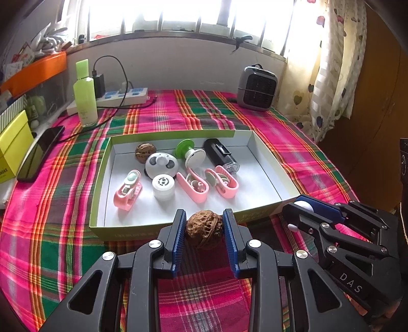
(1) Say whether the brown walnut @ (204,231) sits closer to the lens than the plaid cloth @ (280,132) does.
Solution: yes
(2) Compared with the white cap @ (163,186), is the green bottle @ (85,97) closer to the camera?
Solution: no
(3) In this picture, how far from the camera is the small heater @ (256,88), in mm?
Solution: Somewhere near 383 millimetres.
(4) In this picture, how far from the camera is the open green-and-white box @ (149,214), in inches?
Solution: 6.6 inches.
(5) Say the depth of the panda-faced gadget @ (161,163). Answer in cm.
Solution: 19.5 centimetres.
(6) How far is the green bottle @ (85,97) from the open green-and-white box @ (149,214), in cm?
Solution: That's roughly 28.4 centimetres.
